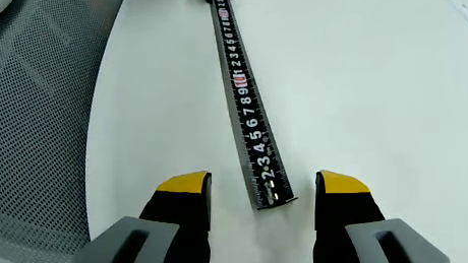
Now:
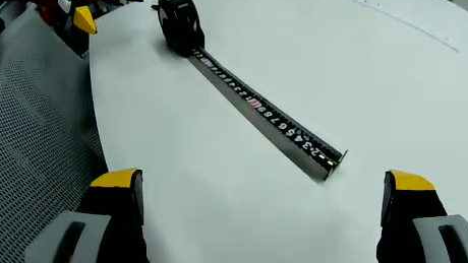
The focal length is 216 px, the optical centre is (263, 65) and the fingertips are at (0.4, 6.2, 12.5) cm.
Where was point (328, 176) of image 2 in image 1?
[265, 210]
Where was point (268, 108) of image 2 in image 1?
[251, 92]
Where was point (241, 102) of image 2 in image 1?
[227, 74]
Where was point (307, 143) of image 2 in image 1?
[265, 158]
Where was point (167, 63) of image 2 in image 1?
[190, 7]
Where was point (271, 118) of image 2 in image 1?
[245, 107]
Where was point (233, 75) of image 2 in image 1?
[240, 37]
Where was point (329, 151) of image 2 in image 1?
[282, 182]
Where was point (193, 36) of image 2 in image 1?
out of view
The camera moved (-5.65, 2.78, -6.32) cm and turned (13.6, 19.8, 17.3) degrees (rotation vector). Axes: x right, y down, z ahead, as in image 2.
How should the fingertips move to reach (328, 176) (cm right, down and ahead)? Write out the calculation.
In image 1: (265, 210)
Lens distortion: noticeable, but triangulation still works here
Without the rotation = (265, 210) rotated by (-13.6, -19.8, -17.3) degrees = (245, 308)
Parallax in y = 308 - 176 = 132 px
Pixels from centre = 308 - 65 = 243 px
Depth = (focal length * move down - pixels from centre * move ahead) / parallax = (216 * 2.78 - 243 * (-6.32)) / 132 = (600.48 - (-1535.76)) / 132 = 2136.24 / 132 = 16.2 cm
Right of the camera: about 5.5 cm
Down from the camera: about 9.5 cm
From the fingertips = (right, down, depth) - fingertips = (5.5, 9.5, 16.2) - (0.4, 6.2, 12.5) = (5.1, 3.3, 3.7) cm
Between the fingers? no
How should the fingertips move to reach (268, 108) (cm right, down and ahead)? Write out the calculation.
In image 1: (251, 92)
Lens distortion: small
Without the rotation = (251, 92) rotated by (-13.6, -19.8, -17.3) degrees = (188, 166)
Parallax in x = 188 - 268 = -80 px
Pixels from centre = 188 - 263 = -75 px
Depth = (focal length * move right - pixels from centre * move ahead) / parallax = (216 * (-5.65) - (-75) * (-6.32)) / (-80) = (-1220.4 - 474) / (-80) = -1694.4 / (-80) = 21.2 cm
Right of the camera = (x - centre x) * depth / focal length = (268 - 263) * 21.2 / 216 = 0.5 cm
Down from the camera = (y - centre y) * depth / focal length = (108 - 65) * 21.2 / 216 = 4.2 cm
From the fingertips = (right, down, depth) - fingertips = (0.5, 4.2, 21.2) - (0.4, 6.2, 12.5) = (0.1, -2.0, 8.7) cm
Between the fingers? no
